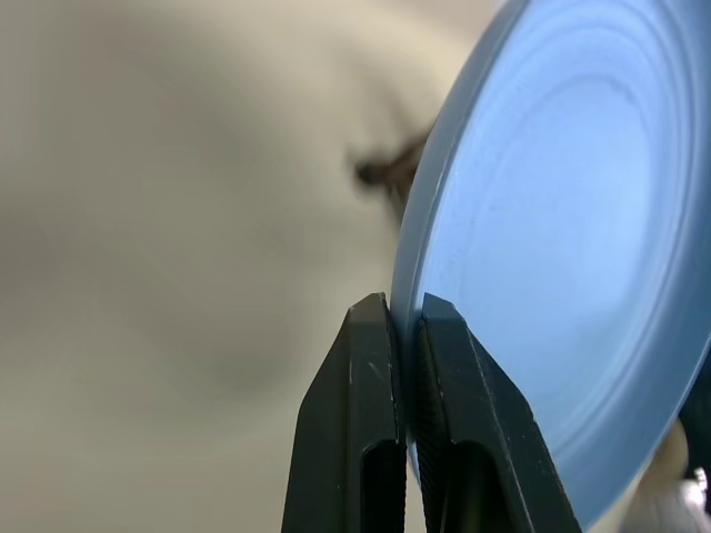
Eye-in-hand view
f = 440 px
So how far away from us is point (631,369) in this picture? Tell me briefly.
Its depth is about 19.4cm.
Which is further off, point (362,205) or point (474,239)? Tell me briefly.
point (362,205)
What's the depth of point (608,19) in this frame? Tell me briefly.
I'd estimate 12.2cm.
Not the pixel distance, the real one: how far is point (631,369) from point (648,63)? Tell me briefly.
Roughly 12.7cm in a straight line.
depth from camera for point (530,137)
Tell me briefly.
It's roughly 12.1cm from the lens.
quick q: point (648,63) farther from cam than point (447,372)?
yep
